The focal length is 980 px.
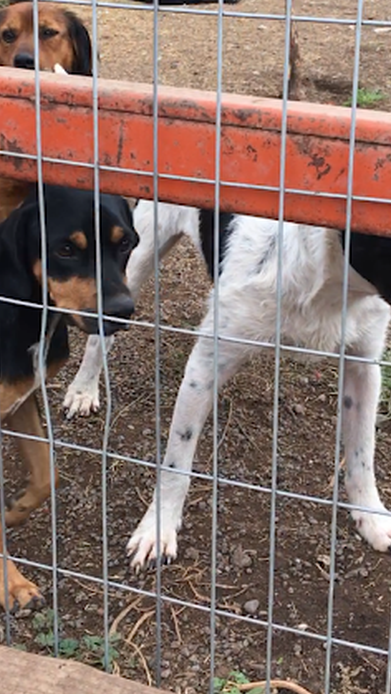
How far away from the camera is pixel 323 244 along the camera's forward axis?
2.31 m

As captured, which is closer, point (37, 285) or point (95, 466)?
point (37, 285)

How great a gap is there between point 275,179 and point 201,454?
190 centimetres

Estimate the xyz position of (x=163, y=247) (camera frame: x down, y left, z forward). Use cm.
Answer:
(-36, 12, 353)

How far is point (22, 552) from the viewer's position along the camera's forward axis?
2767 mm

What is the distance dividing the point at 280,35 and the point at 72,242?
659 centimetres

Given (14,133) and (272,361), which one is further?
(272,361)

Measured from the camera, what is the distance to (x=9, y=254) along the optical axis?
2.34 metres

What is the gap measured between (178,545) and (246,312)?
68 centimetres

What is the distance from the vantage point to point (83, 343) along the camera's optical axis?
3932 millimetres

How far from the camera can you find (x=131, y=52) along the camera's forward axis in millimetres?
7159

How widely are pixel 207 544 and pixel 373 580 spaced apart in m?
0.47

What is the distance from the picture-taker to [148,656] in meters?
2.35

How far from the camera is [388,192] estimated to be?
4.49ft

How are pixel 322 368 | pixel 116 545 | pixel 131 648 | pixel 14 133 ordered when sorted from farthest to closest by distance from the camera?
pixel 322 368 → pixel 116 545 → pixel 131 648 → pixel 14 133

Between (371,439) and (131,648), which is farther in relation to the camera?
(371,439)

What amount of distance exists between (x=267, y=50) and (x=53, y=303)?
6.08 m

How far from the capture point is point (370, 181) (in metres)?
1.37

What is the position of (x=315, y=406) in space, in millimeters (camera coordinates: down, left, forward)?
(208, -422, 3470)

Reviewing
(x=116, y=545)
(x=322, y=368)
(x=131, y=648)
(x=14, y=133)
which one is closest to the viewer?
(x=14, y=133)

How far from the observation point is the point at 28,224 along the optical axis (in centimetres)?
228

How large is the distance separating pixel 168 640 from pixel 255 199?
1317 millimetres

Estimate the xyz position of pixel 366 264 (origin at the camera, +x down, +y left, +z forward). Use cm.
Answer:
(-18, -37, 213)
